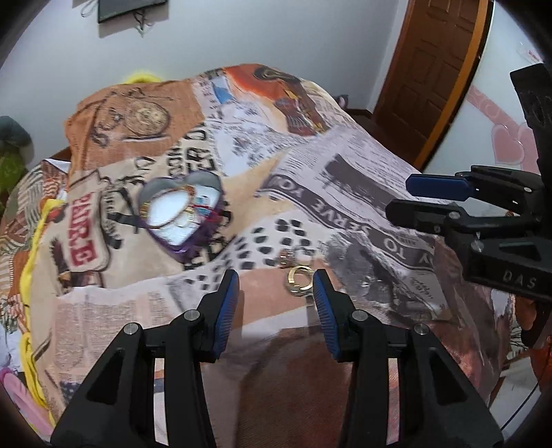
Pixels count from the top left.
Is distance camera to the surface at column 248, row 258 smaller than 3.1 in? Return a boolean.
False
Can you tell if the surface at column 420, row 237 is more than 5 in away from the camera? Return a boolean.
True
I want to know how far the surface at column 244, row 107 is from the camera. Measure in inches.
15.5 in
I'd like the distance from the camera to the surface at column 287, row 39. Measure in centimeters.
103.9 cm
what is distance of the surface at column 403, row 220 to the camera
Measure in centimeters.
11.7 cm
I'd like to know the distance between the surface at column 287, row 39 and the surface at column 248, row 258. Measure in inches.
60.6 in
